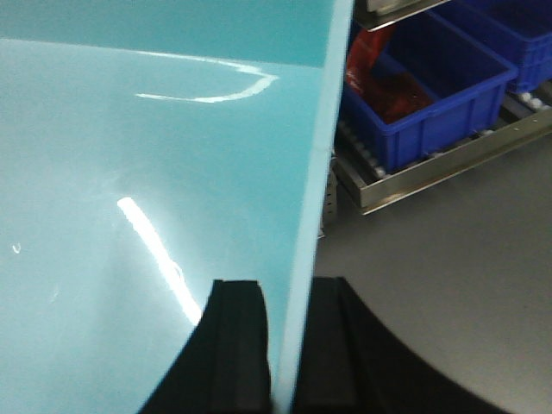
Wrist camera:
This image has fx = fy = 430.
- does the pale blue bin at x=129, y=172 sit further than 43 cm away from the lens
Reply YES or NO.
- NO
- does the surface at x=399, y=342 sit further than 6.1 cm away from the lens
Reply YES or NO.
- YES
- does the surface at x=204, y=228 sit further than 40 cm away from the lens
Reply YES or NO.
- NO
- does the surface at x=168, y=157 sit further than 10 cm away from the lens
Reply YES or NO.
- YES
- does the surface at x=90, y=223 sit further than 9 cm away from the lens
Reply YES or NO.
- YES
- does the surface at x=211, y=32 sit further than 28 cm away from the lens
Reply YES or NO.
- NO
